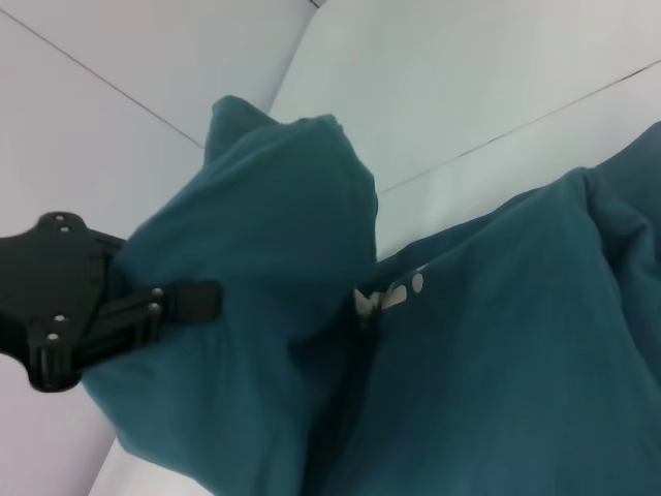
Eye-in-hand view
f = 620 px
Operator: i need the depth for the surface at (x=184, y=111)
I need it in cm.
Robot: The depth is 102.1 centimetres.
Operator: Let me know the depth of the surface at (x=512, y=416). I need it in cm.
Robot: Around 32.3 centimetres.
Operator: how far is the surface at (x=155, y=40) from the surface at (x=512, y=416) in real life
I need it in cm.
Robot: I get 88.5 centimetres.
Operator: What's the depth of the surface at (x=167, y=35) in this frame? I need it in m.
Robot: I'd estimate 1.018 metres.
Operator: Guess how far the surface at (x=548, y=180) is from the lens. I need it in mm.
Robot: Roughly 409 millimetres from the viewpoint.
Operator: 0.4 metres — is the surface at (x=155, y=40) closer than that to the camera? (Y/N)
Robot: N
